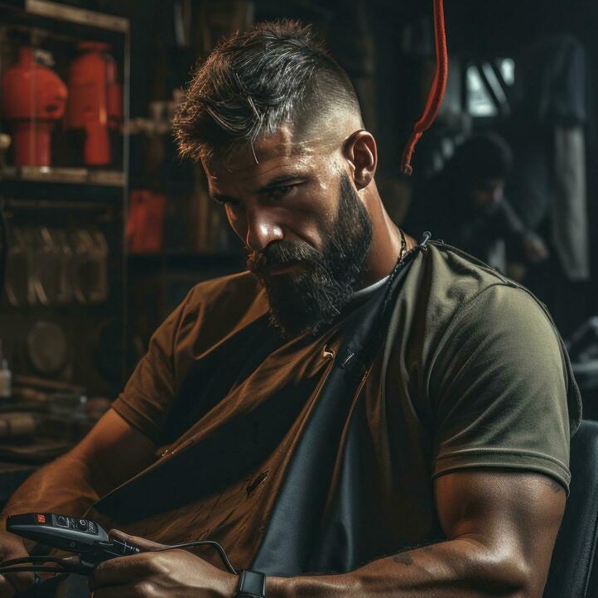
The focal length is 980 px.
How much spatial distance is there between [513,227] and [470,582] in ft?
13.9

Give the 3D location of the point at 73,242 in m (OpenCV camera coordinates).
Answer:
(-0.80, -0.20, 3.43)

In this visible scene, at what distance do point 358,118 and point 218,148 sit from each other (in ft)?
0.89

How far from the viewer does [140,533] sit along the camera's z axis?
1.65 metres

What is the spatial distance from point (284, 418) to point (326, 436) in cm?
11

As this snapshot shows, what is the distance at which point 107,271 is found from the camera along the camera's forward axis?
353cm

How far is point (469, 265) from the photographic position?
1.59m

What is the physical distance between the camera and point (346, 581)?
1278 millimetres

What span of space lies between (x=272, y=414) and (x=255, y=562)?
297 millimetres

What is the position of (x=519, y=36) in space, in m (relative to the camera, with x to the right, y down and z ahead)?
(1.37, -1.62, 6.17)

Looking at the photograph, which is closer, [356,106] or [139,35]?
[356,106]

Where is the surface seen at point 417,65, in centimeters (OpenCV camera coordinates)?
(69, -137, 580)

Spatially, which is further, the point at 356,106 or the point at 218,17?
the point at 218,17

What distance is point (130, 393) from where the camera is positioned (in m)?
1.90

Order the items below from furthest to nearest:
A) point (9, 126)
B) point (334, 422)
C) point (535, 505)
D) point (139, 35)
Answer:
point (139, 35)
point (9, 126)
point (334, 422)
point (535, 505)

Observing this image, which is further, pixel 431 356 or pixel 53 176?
pixel 53 176

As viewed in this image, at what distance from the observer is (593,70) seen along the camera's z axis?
5.89m

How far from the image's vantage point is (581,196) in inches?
224

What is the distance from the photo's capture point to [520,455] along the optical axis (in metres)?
1.28

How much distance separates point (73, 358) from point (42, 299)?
305 millimetres

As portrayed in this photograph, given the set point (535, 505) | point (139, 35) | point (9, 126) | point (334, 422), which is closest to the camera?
point (535, 505)

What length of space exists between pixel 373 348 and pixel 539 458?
1.14ft

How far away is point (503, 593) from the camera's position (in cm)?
124
